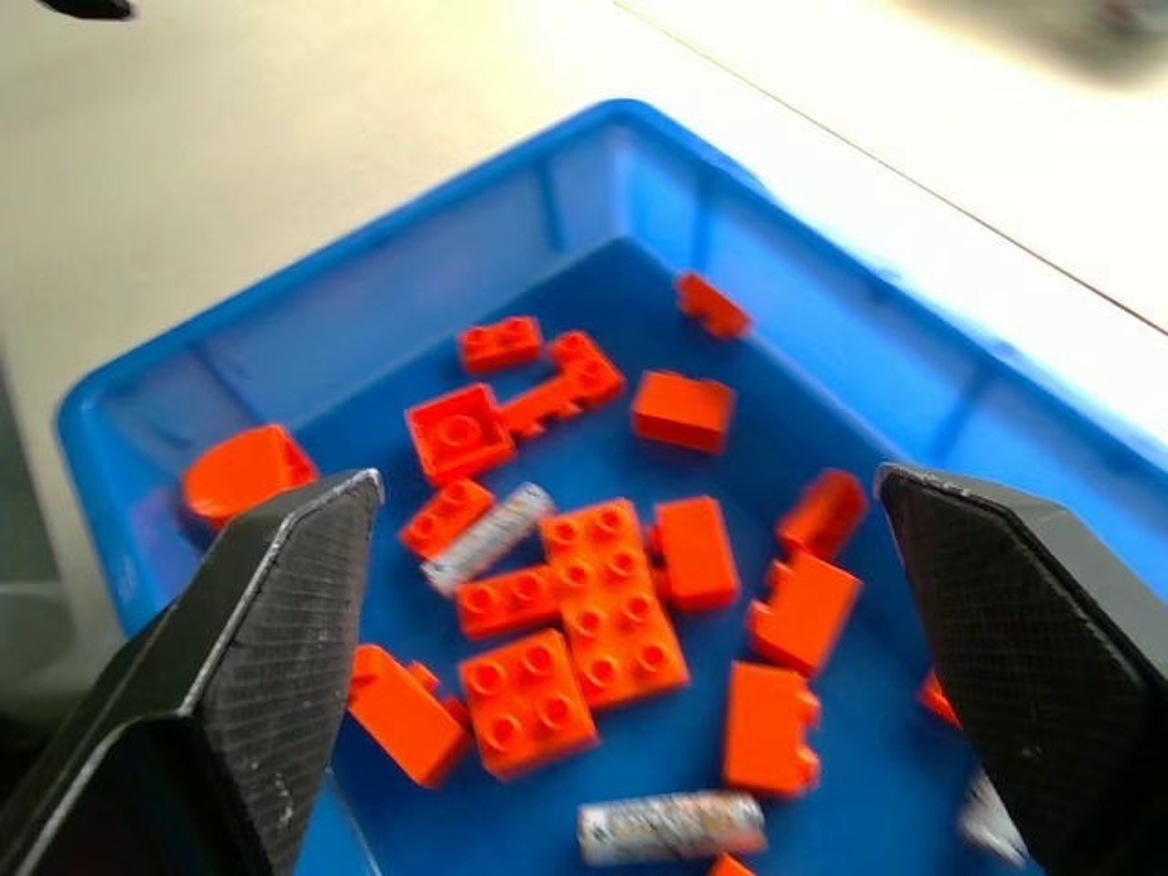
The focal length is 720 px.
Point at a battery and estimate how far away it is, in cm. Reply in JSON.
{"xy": [707, 822], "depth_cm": 17.9}
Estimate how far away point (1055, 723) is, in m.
0.065
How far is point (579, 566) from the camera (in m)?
0.219
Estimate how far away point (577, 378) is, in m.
0.265
